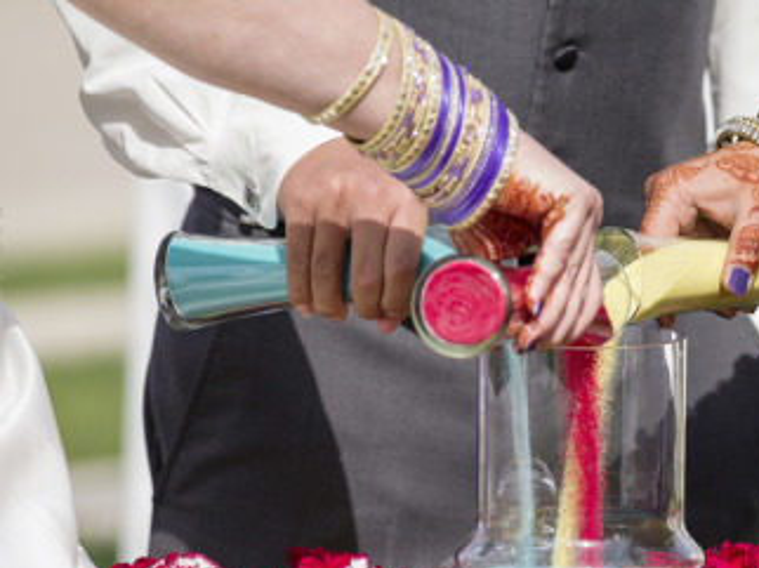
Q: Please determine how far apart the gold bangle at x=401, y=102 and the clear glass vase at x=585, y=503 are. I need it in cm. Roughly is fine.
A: 25
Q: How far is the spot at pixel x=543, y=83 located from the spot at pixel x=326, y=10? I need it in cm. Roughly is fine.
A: 59
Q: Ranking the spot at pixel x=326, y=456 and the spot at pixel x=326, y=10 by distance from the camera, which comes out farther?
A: spot at pixel x=326, y=456
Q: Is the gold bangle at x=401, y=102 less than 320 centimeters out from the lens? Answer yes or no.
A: Yes
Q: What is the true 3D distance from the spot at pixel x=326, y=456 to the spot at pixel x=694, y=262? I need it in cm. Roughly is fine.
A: 58
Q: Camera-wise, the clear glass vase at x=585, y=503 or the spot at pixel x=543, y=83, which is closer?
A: clear glass vase at x=585, y=503
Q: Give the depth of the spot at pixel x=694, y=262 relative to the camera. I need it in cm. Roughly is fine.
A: 173
